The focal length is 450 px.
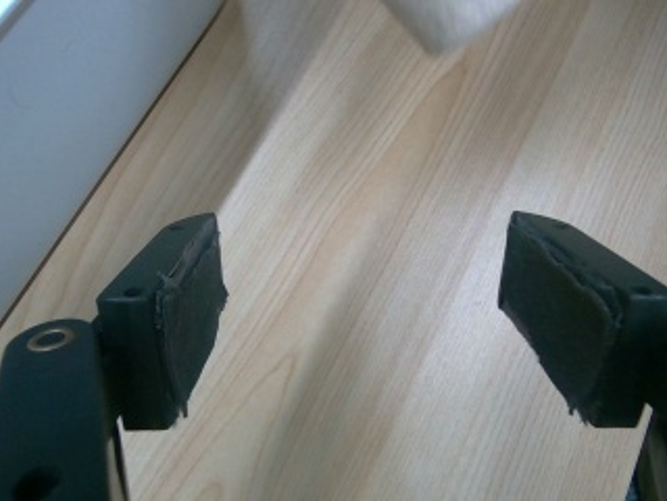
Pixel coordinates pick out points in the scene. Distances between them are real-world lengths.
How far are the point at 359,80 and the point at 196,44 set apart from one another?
0.232 feet

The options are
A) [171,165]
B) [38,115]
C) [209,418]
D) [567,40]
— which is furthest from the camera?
[567,40]

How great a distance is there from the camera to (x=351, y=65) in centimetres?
19.4

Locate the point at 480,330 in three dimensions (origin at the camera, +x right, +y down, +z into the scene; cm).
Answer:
(5.5, 3.0, 16.8)

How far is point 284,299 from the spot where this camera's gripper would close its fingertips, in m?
0.060

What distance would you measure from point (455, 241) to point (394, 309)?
0.037 m

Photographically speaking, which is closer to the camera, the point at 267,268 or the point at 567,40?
the point at 267,268

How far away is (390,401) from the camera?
6.28 inches

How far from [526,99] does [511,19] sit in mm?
41

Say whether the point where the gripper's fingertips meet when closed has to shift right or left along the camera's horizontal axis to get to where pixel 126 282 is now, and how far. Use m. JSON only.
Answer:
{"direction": "left", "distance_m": 0.043}

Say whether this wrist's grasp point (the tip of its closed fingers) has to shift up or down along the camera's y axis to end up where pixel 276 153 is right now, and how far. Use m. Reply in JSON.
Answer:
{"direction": "up", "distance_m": 0.046}

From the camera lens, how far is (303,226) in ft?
0.570

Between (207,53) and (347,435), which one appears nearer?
(347,435)

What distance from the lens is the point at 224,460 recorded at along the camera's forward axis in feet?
0.494

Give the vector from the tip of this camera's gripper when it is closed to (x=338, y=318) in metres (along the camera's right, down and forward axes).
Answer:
(-0.007, 0.017, 0.052)

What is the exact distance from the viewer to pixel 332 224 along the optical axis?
175 millimetres

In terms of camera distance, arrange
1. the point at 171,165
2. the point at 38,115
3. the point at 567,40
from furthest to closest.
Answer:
the point at 567,40 → the point at 171,165 → the point at 38,115

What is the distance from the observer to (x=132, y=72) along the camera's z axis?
0.501ft

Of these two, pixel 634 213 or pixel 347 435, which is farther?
pixel 634 213

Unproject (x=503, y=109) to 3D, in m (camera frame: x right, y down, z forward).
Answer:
(0.073, -0.060, 0.194)

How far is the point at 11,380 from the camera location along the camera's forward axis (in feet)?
0.199

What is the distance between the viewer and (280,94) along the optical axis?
18.7cm

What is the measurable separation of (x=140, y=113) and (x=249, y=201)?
0.053 metres

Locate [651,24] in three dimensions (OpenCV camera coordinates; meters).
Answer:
(0.149, -0.106, 0.212)

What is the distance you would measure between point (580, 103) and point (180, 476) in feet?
0.710

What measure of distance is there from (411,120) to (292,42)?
6.1cm

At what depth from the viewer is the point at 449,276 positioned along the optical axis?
0.567 ft
